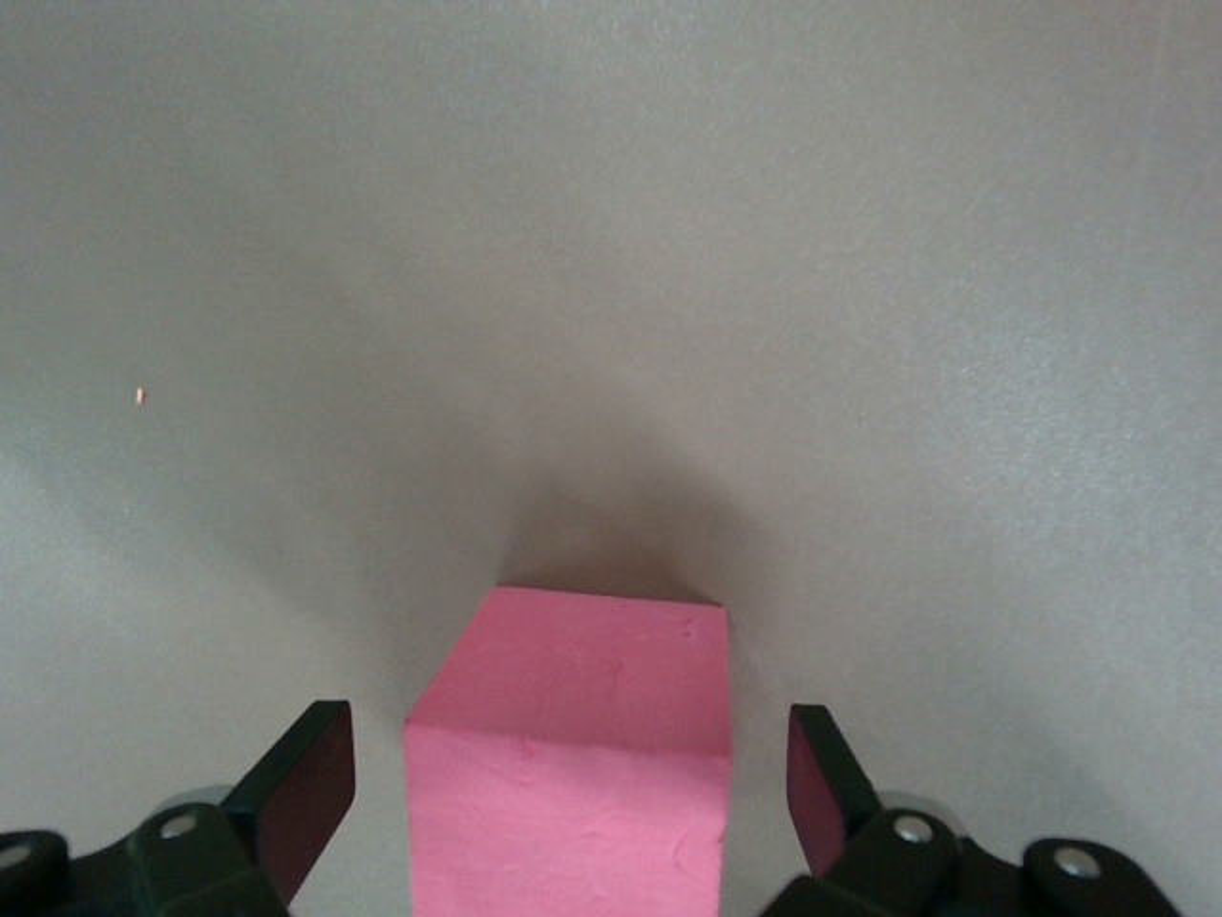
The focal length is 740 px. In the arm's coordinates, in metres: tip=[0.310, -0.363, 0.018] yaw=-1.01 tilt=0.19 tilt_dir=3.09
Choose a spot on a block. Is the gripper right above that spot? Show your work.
Block: pixel (573, 765)
Where the gripper would land: (570, 746)
Error right in the image ≈ 0.006 m
Error up in the image ≈ 0.017 m (measured in the arm's xy plane; from this camera angle, the point appears below the landing spot)
Image right, in the arm's axes = (cos(yaw), sin(yaw)) = (cos(-1.01), sin(-1.01)) = (0.532, -0.847)
Image up, in the arm's axes = (-sin(yaw), cos(yaw)) = (0.847, 0.532)
Move = error right × image right + error up × image up = 0.006 × (0.532, -0.847) + 0.017 × (0.847, 0.532) = (0.018, 0.004) m
Goal = tip + move = (0.310, -0.363) + (0.018, 0.004) = (0.328, -0.359) m
Distance to move = √(0.018² + 0.004²) = 0.018 m
Lined up (within 0.02 m)? 0.018 < 0.02, so yes
